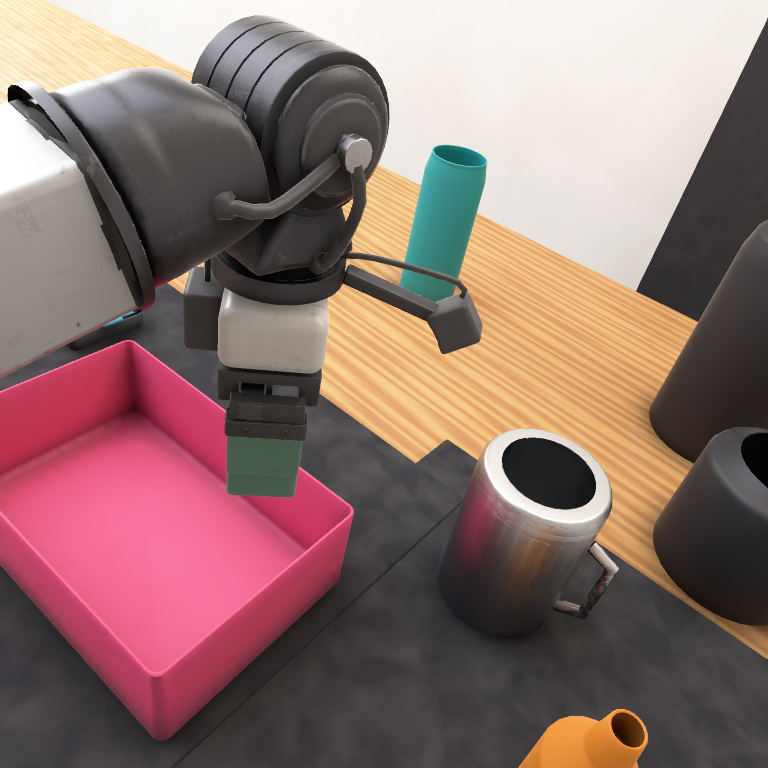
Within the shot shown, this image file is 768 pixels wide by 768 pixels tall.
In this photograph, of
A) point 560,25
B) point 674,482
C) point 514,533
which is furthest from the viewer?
point 560,25

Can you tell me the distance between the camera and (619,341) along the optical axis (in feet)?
3.782

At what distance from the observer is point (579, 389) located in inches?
40.07

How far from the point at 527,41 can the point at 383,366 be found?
1.000 meters

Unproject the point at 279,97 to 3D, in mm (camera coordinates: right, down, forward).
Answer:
(-41, -112, 256)

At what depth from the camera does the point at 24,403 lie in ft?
2.178

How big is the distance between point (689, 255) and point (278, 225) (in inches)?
48.83

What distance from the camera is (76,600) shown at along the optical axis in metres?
0.492

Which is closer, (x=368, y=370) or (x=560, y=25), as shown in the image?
(x=368, y=370)

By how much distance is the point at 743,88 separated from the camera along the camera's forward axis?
115.5cm

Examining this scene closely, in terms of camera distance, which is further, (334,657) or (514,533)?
(334,657)

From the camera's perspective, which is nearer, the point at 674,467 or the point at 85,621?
the point at 85,621

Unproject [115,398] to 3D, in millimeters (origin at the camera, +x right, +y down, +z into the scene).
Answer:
(-313, 17, 762)

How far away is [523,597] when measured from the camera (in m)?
0.601

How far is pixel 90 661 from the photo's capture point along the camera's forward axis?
0.545m

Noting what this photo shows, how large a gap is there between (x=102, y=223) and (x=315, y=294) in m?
0.116

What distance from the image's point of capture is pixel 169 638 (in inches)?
23.06

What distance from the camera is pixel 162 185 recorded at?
234mm

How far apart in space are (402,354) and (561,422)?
25.7 centimetres

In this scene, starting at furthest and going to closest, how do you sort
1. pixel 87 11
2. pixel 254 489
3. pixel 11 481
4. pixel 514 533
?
pixel 87 11 → pixel 11 481 → pixel 514 533 → pixel 254 489

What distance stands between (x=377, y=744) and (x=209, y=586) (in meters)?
0.212

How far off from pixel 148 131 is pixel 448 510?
607 mm

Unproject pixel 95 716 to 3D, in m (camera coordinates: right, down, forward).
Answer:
(-0.234, 0.269, 0.529)
